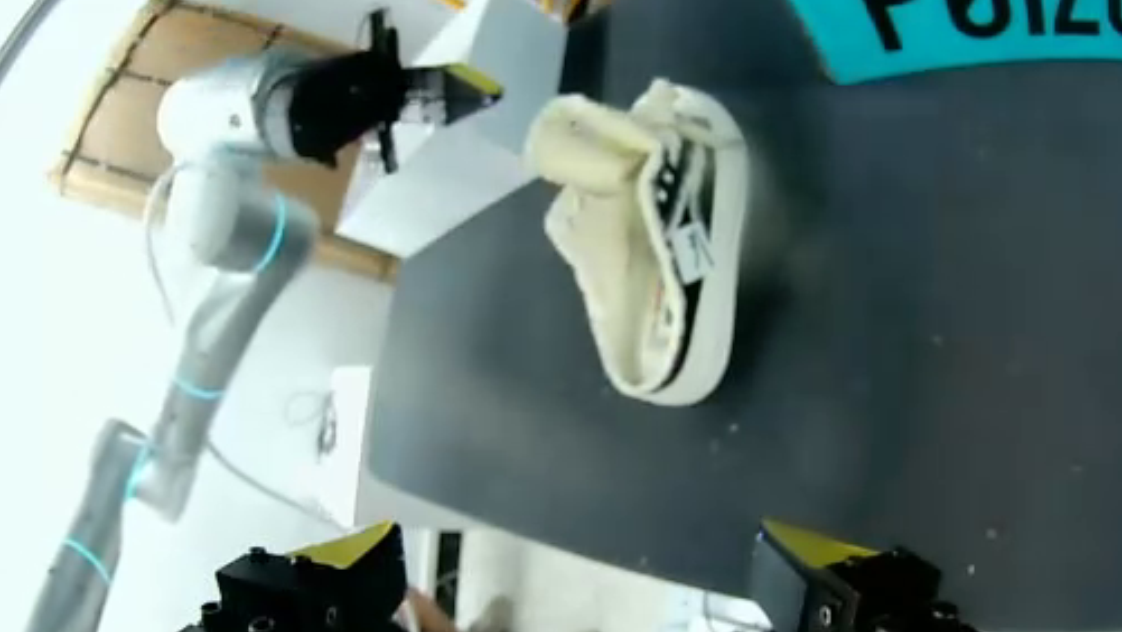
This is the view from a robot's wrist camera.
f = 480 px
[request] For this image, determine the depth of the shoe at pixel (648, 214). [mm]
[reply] around 270 mm
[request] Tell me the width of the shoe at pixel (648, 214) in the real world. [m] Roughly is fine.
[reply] around 0.12 m
